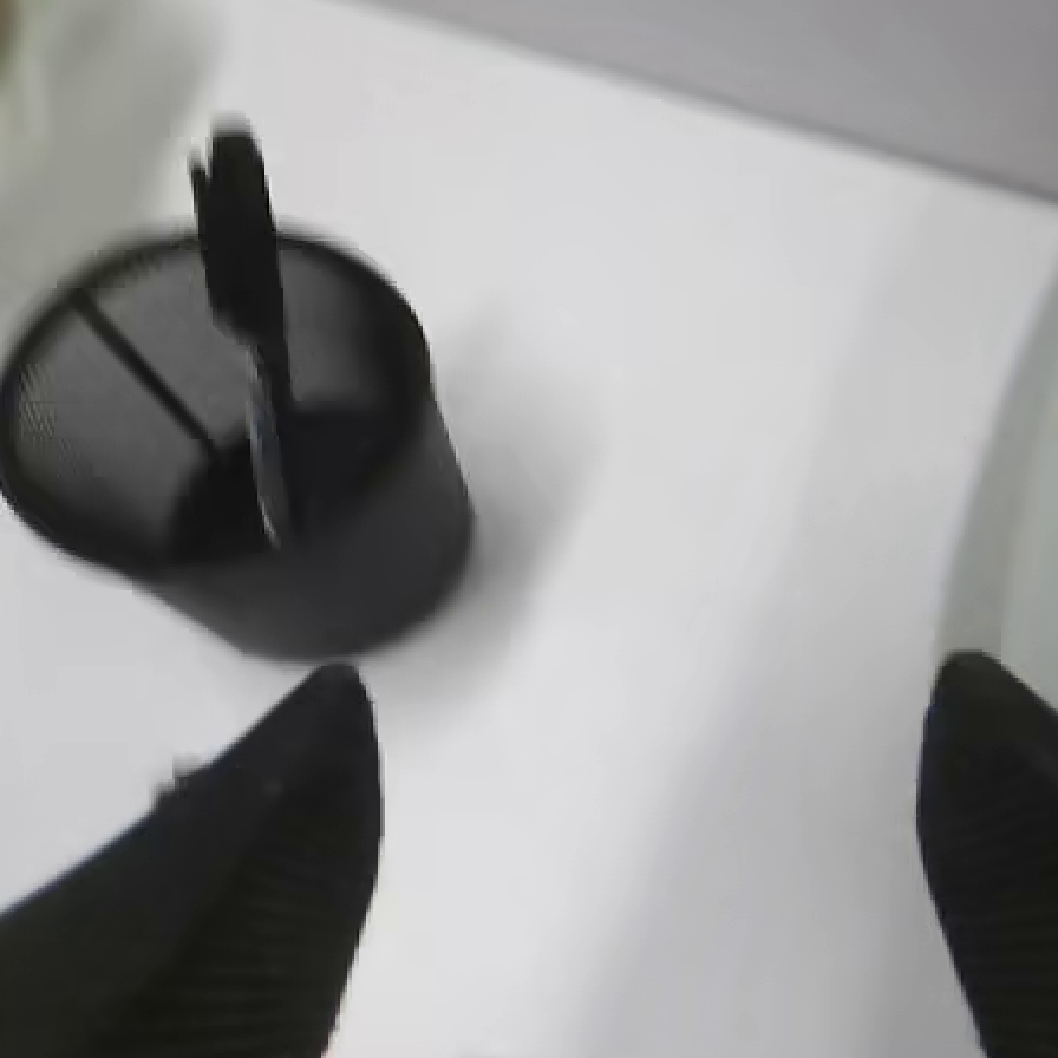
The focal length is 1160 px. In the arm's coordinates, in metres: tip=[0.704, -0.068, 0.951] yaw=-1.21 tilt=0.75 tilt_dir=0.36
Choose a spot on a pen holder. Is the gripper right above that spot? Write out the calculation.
Pen holder: at (119, 412)
Going straight down, the gripper lands at: (641, 836)
Offset right in the picture ≈ -0.110 m
Offset up in the picture ≈ 0.086 m
Picture right, in the arm's axes = (cos(yaw), sin(yaw)) = (cos(-1.21), sin(-1.21)) = (0.353, -0.936)
Picture up, in the arm's axes = (-sin(yaw), cos(yaw)) = (0.936, 0.353)
Move = offset right × picture right + offset up × picture up = -0.110 × (0.353, -0.936) + 0.086 × (0.936, 0.353) = (0.042, 0.133) m
Goal = tip + move = (0.704, -0.068) + (0.042, 0.133) = (0.746, 0.065) m
Distance to move = √(0.042² + 0.133²) = 0.139 m
Lined up (within 0.02 m)? 0.139 ≥ 0.02, so no
